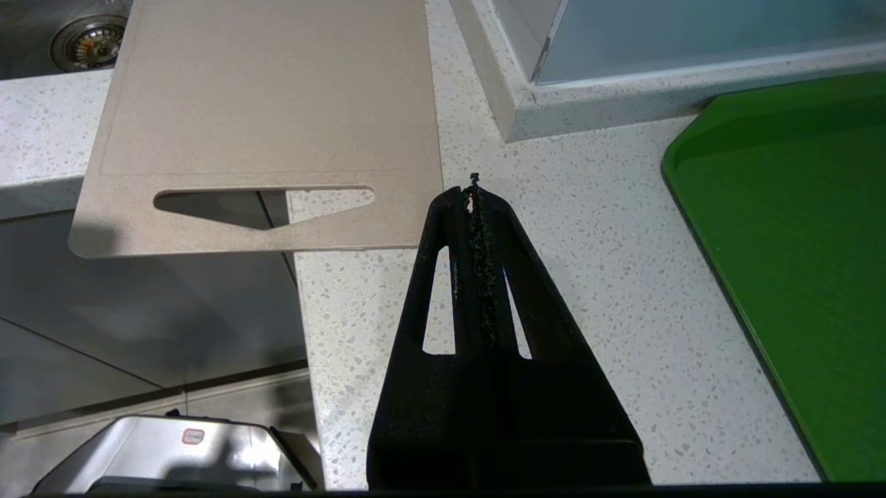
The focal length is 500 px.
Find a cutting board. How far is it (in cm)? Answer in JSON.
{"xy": [273, 89], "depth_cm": 39.1}
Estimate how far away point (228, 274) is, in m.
0.559
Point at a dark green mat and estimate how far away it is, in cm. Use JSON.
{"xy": [813, 251], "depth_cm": 35.1}
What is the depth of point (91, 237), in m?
0.316
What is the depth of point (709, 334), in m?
0.319
